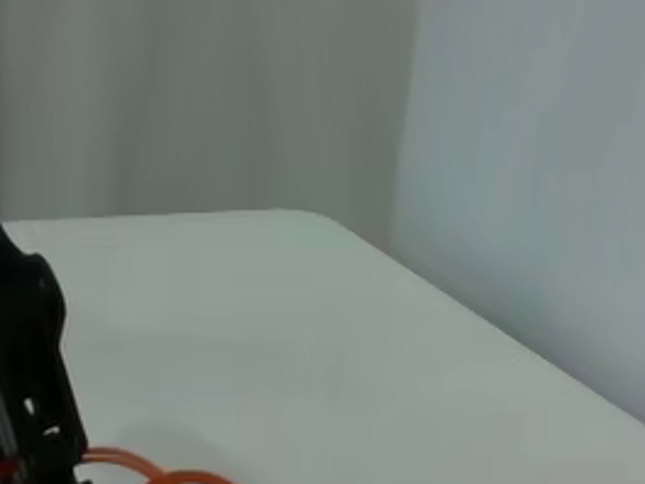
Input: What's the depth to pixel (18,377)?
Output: about 38.7 centimetres
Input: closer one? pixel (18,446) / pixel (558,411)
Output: pixel (18,446)
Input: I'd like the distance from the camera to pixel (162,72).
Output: about 138.2 centimetres
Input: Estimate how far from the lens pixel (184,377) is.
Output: about 67.2 centimetres
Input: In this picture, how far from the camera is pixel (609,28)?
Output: about 72.8 centimetres
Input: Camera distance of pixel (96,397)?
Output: about 64.0 centimetres
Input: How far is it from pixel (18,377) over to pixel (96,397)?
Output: about 25.6 centimetres
